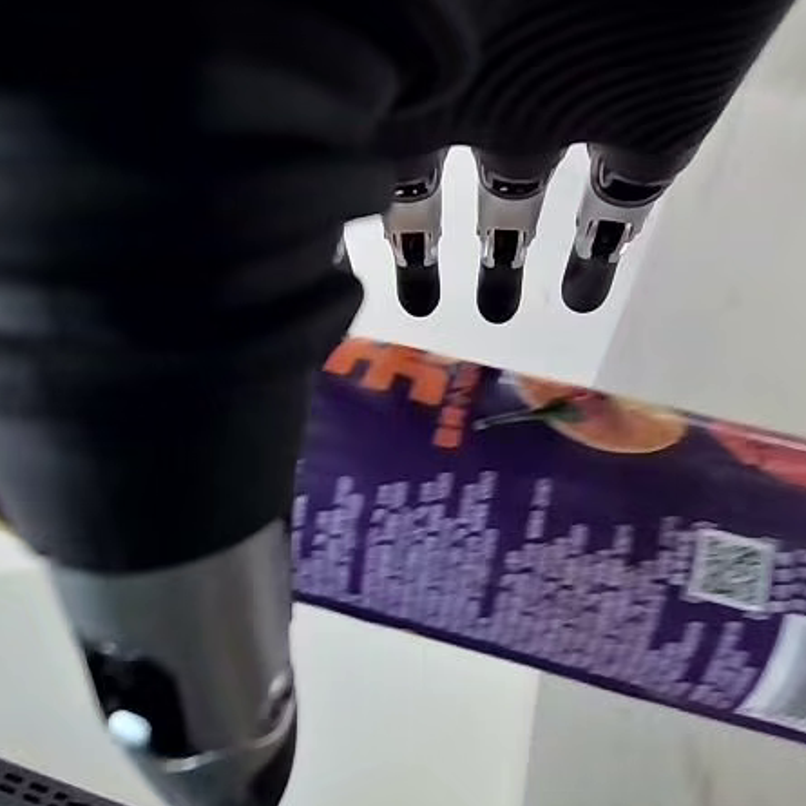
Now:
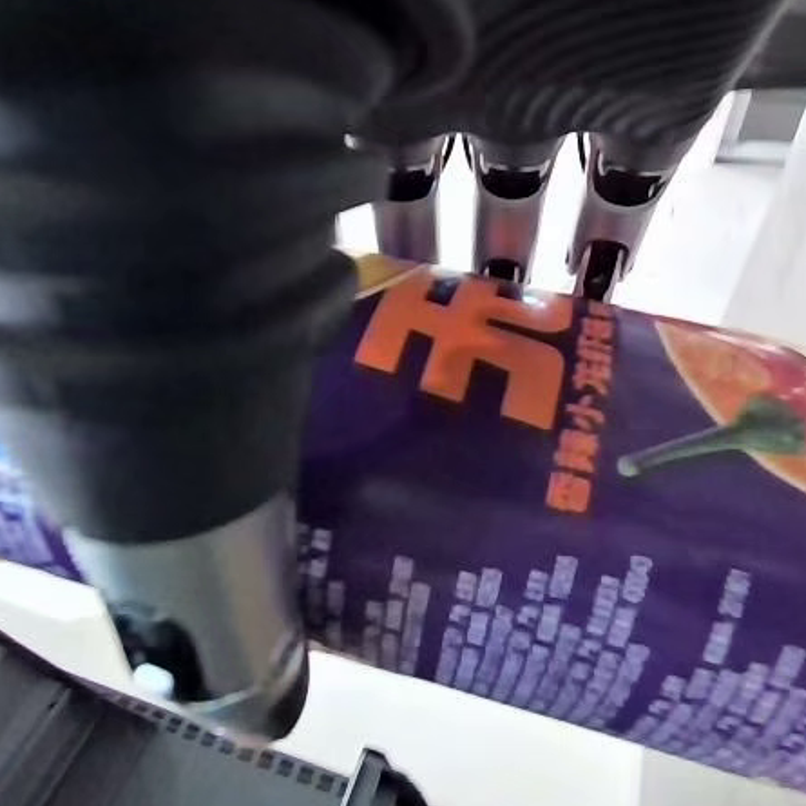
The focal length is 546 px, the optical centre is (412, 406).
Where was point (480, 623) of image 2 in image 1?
moved
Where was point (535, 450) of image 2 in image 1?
moved
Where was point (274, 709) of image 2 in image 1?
on the gripper
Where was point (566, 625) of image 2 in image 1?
moved
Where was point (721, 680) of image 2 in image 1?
moved
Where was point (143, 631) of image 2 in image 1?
on the gripper
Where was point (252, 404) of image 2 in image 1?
on the gripper
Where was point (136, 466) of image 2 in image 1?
on the gripper
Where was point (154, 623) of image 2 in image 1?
on the gripper
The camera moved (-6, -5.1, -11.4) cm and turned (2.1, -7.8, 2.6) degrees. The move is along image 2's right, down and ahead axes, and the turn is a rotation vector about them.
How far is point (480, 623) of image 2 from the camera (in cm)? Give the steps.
In image 1: it moved, so can't triangulate
Depth by eye ≈ 8.5 cm
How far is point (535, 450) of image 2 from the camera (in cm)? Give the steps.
In image 1: it moved, so can't triangulate
Depth by eye ≈ 8.7 cm
